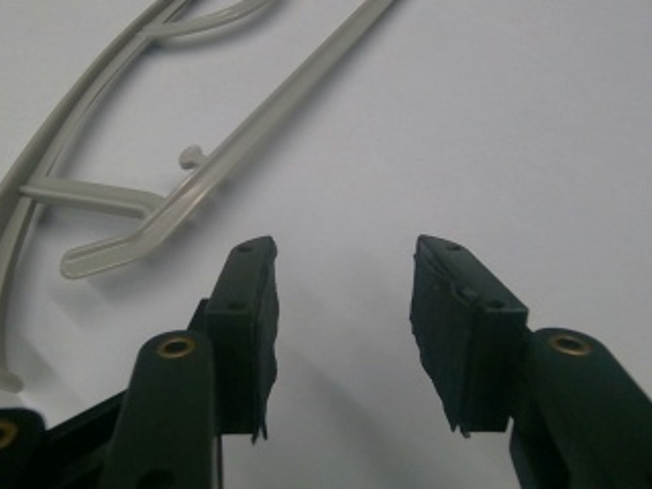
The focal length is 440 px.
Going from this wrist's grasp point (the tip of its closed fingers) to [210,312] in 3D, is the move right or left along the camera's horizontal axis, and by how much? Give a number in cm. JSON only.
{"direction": "left", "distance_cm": 2.3}

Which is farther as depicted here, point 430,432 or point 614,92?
point 614,92

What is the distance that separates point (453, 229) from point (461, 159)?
38 mm

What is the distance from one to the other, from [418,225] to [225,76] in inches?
4.58

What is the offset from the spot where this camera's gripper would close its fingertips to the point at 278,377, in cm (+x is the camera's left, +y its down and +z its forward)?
(1.9, 3.5, 2.5)

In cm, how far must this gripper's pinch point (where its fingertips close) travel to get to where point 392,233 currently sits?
6.3

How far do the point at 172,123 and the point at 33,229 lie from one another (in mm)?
70

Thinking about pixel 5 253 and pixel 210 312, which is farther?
pixel 5 253

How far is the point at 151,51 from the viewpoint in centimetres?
21.4

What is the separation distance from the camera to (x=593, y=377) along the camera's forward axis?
63mm

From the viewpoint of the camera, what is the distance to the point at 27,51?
0.20 metres

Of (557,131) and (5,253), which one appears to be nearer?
(5,253)

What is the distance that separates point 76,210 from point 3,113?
6.7 cm

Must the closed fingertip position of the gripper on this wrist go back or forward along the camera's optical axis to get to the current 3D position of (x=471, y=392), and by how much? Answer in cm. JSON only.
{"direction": "back", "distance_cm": 3.6}

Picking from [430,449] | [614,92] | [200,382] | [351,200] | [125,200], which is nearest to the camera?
[200,382]

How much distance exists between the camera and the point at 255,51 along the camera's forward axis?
22.1cm

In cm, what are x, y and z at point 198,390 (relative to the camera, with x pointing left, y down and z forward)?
(1.8, 2.0, 6.0)

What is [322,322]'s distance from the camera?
0.15 m

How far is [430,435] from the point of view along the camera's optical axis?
5.27 inches

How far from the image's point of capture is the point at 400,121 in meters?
0.20

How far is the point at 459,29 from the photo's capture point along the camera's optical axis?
0.808 ft

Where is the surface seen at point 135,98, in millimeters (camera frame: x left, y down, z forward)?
(86, -66, 196)

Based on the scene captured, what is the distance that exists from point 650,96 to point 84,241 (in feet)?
0.89

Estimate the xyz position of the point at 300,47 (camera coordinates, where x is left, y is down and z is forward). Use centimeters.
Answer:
(1.3, -10.0, 22.5)

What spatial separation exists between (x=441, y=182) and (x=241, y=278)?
0.12 m

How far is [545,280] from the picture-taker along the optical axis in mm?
167

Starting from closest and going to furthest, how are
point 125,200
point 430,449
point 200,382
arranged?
point 200,382, point 430,449, point 125,200
